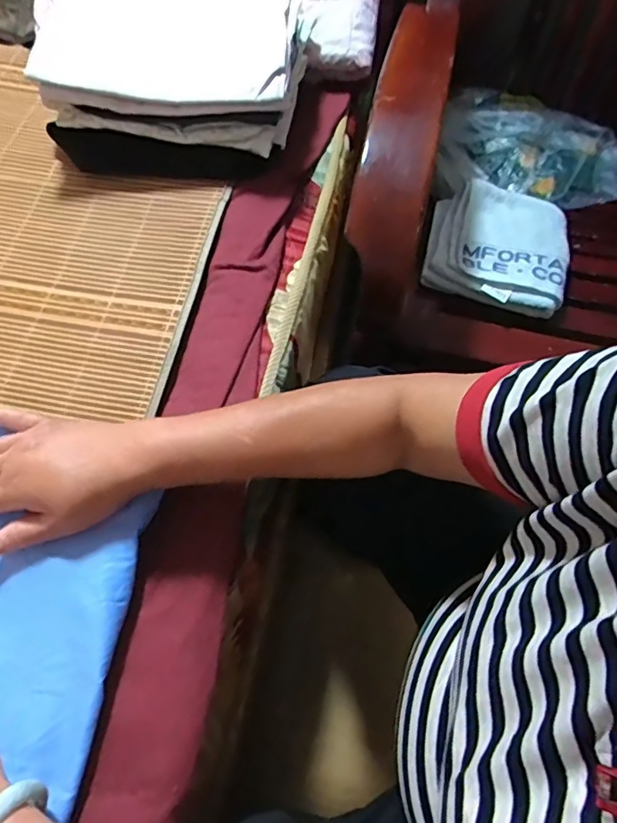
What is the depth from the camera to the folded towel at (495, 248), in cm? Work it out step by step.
Opposite edges: (431, 224), (569, 265)
Real size across the line of sight ≈ 19.4 cm
Size in the image = √((569 - 431)² + (265 - 224)²) = 144 px
Focal length ≈ 550 px
Distance = focal length × real size / size in the image = 550 × 19.4 / 144 = 74.1 cm
